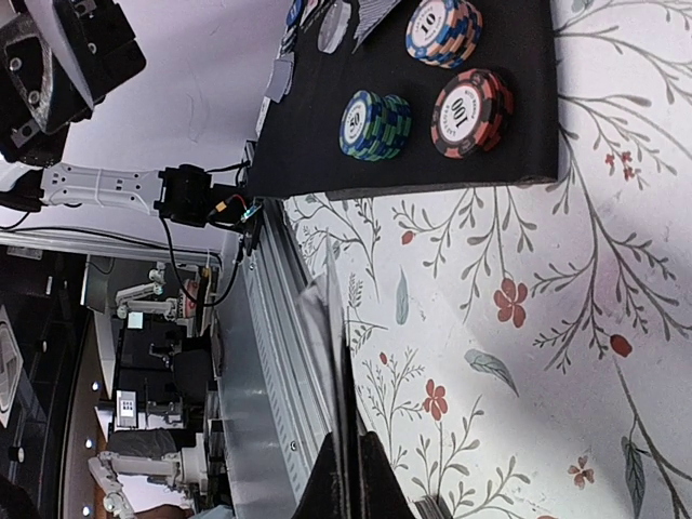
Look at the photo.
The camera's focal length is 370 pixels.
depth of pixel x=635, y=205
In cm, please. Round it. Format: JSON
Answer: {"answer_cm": 9}
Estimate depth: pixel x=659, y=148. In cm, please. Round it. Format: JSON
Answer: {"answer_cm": 8}
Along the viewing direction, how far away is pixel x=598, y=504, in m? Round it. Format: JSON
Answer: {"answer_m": 0.08}
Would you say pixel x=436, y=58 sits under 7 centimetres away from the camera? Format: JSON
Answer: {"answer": false}
